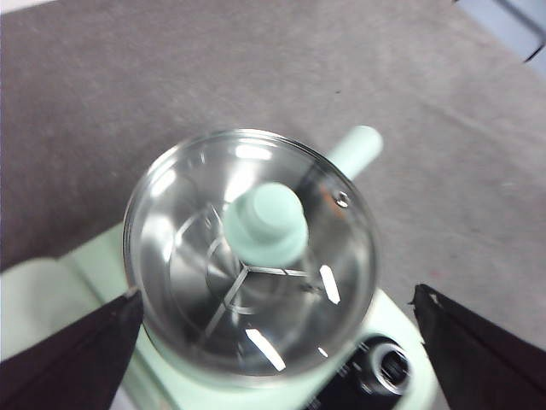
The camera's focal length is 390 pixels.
Query: Measure the width of the smooth rounded green knob from the image. Tell me briefly.
Result: 1.7 inches wide.
Query: Not the pixel distance, the real one: how far is the lid located at x=249, y=243 from the smooth rounded green knob located at x=266, y=234? Answer in a sentence.
Result: It comes to 0.5 inches.
